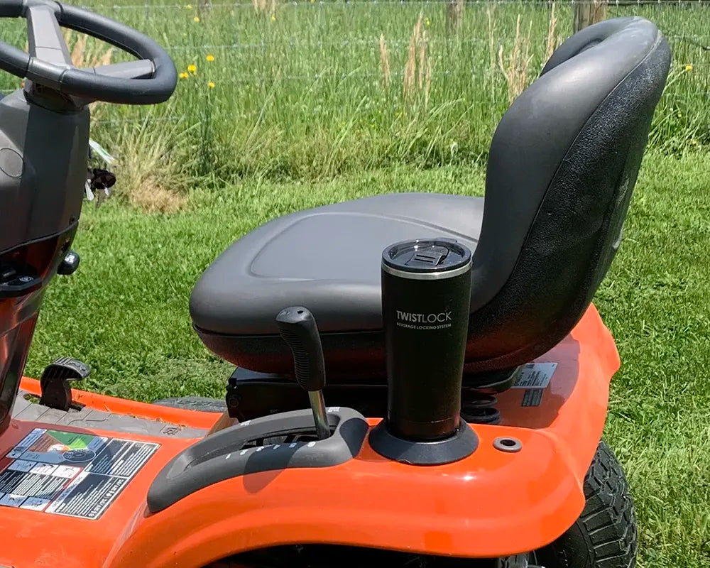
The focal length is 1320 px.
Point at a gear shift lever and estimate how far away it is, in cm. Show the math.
Location: (306, 360)
Endpoints: (293, 307), (327, 437)
Size in the image = √((327 - 293)² + (437 - 307)²) = 134 px
Physical size ≈ 13.6 cm
Depth = focal length · physical size / size in the image = 1320 · 13.6 / 134 = 134.0 cm
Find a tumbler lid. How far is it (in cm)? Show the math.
Location: (427, 258)
Endpoints: (382, 259), (470, 258)
Size in the image = √((470 - 382)² + (259 - 258)²) = 88 px
Physical size ≈ 8.8 cm
Depth = focal length · physical size / size in the image = 1320 · 8.8 / 88 = 132.0 cm
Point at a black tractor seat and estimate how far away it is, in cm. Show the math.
Location: (503, 230)
Endpoints: (219, 354), (662, 88)
Size in the image = √((662 - 219)² + (354 - 88)²) = 517 px
Physical size ≈ 56.1 cm
Depth = focal length · physical size / size in the image = 1320 · 56.1 / 517 = 143.2 cm
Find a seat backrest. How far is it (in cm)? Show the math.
Location: (563, 187)
Endpoints: (492, 369), (628, 17)
Size in the image = √((628 - 492)² + (369 - 17)²) = 377 px
Physical size ≈ 39.9 cm
Depth = focal length · physical size / size in the image = 1320 · 39.9 / 377 = 139.7 cm
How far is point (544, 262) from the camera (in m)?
1.390
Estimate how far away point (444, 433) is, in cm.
137.9
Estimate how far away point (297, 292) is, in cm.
148.0
